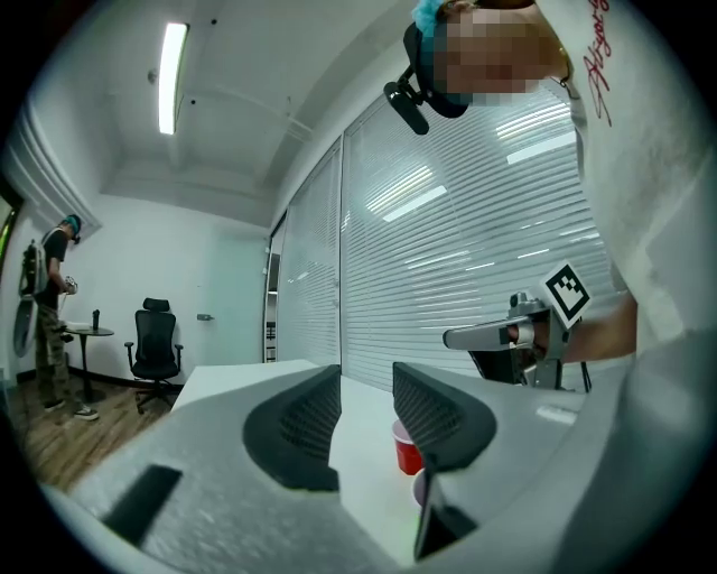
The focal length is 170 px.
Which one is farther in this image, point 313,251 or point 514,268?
point 313,251

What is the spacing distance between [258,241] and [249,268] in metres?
0.489

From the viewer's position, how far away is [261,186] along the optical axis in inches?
104.68

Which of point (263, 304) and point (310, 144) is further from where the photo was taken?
point (263, 304)

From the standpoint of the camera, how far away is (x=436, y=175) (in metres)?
0.519

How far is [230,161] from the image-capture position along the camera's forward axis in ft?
6.829

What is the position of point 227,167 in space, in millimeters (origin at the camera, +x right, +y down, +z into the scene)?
(-2491, -2079, 2169)

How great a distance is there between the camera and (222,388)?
0.467 metres

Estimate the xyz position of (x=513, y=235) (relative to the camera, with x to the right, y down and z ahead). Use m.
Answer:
(0.372, -0.119, 0.340)

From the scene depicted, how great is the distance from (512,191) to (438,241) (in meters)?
0.263

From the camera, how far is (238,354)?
1961mm

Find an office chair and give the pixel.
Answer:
(155,342)

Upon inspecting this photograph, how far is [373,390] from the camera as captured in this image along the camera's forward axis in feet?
1.843

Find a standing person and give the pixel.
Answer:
[50, 302]

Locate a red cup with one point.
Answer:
(406, 448)

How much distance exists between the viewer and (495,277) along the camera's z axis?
14.47 inches

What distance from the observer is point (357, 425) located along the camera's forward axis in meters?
0.355

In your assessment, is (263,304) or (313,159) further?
(263,304)

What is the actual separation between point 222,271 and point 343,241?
7.542ft

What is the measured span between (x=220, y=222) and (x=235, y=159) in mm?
1176
